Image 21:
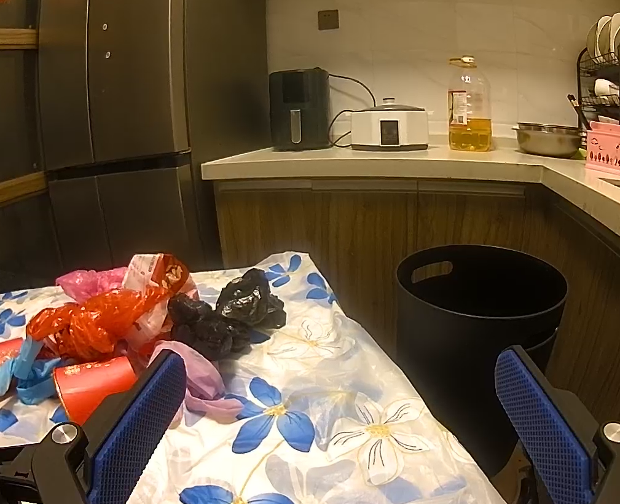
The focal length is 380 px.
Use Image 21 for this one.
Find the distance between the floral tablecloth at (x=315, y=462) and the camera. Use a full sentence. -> The camera depth at the floral tablecloth at (x=315, y=462) is 28.6 centimetres.
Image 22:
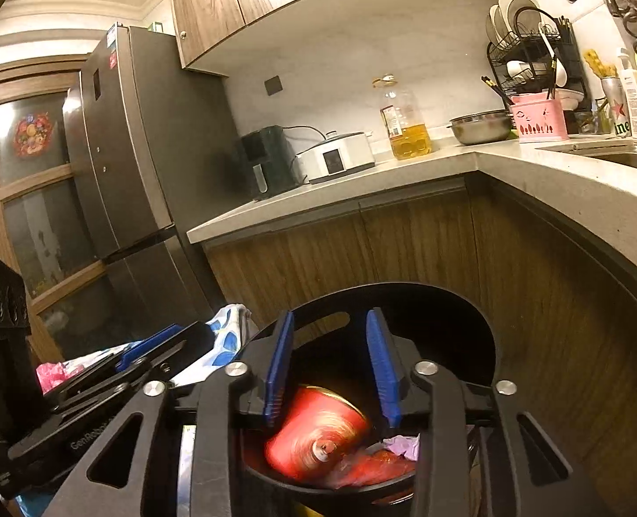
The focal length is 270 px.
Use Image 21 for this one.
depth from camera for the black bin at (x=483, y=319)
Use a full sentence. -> The depth of the black bin at (x=483, y=319) is 33.8 centimetres.
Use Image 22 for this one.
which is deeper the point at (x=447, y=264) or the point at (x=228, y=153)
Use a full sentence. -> Of the two, the point at (x=447, y=264) and the point at (x=228, y=153), the farther is the point at (x=228, y=153).
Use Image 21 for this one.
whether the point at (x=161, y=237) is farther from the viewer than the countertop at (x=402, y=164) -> Yes
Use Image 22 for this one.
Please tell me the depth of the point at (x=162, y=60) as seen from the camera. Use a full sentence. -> The picture puts the point at (x=162, y=60) at a depth of 80.3 centimetres.
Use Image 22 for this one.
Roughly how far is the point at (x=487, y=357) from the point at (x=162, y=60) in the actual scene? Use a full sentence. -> The real-world distance between the point at (x=487, y=357) and the point at (x=162, y=60) is approximately 139.1 centimetres.
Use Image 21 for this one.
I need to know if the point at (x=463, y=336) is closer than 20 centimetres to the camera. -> No
